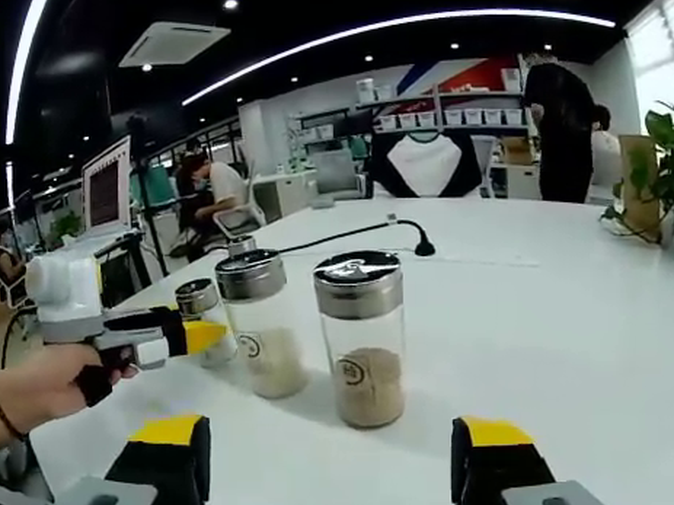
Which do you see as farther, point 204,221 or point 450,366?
point 204,221

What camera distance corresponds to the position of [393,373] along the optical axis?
186mm

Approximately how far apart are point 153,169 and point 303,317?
1.724 metres

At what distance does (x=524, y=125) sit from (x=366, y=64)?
2.914m

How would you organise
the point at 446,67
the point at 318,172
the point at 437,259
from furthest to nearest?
the point at 446,67, the point at 318,172, the point at 437,259

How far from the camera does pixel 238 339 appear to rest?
22.9 centimetres

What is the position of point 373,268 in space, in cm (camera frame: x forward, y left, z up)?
(17.7, -2.1, -0.9)

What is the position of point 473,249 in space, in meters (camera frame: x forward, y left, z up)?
(0.517, -0.247, 0.009)

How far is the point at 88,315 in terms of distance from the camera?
0.183 metres

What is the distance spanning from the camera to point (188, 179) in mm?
2146

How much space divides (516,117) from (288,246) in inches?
182.58

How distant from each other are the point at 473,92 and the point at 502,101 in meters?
0.480

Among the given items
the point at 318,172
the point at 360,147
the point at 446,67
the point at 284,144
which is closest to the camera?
the point at 318,172

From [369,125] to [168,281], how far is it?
3702 millimetres

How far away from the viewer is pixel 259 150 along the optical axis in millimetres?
5971

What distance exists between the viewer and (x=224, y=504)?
0.460ft

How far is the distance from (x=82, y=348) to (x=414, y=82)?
5.637m

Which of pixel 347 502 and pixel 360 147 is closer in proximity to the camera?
pixel 347 502

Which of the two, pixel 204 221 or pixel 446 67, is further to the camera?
pixel 446 67

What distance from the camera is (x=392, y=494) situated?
0.143 meters

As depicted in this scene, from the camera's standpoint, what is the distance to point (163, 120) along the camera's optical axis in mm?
1690

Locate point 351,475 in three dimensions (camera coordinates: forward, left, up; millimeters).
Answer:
(161, -10, -144)

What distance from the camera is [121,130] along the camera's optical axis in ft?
4.824
